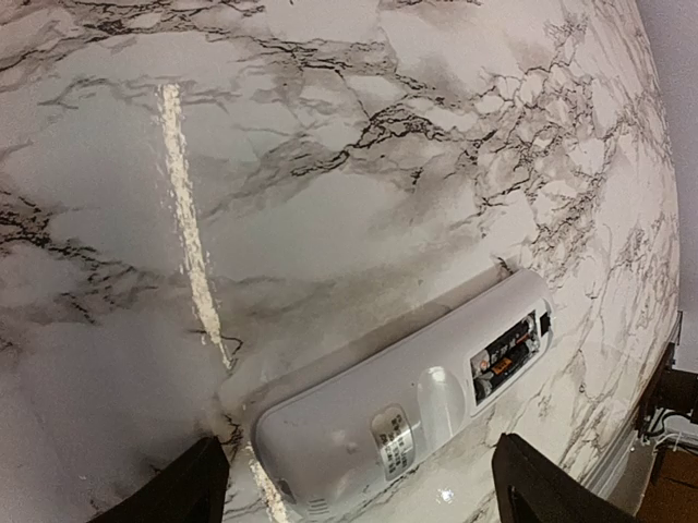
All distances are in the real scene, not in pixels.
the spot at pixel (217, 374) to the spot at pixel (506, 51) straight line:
199 mm
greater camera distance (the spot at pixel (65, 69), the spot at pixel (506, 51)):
the spot at pixel (506, 51)
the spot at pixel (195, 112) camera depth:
89 mm
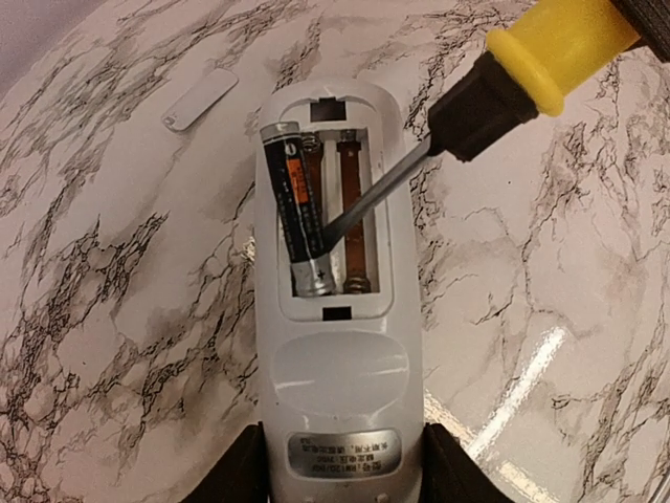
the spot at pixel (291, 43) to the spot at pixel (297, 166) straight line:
213 mm
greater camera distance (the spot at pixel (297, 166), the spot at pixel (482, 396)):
the spot at pixel (482, 396)
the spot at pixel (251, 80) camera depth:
227 mm
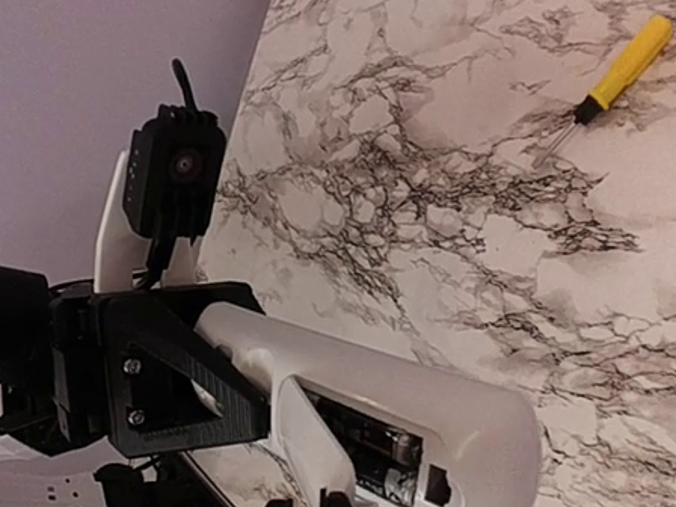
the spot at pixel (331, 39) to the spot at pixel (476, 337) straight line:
379 mm
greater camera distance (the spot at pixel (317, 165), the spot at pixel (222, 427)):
the spot at pixel (317, 165)
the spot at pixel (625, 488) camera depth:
275 mm
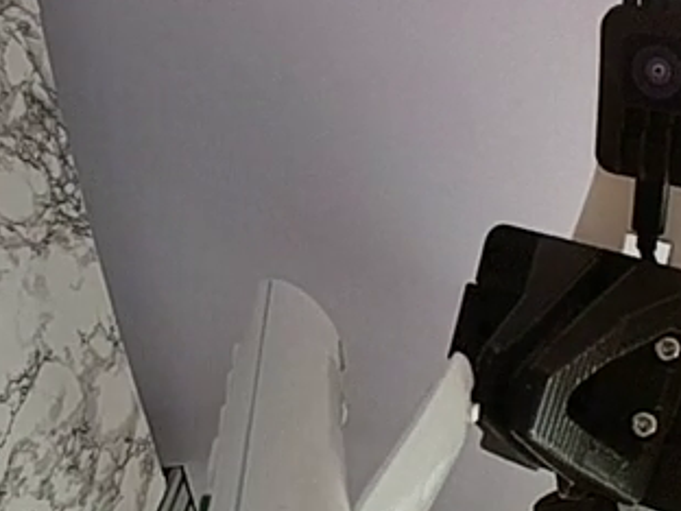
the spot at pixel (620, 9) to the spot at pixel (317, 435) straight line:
153 mm
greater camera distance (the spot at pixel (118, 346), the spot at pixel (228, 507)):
the spot at pixel (118, 346)
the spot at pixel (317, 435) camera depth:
103 mm
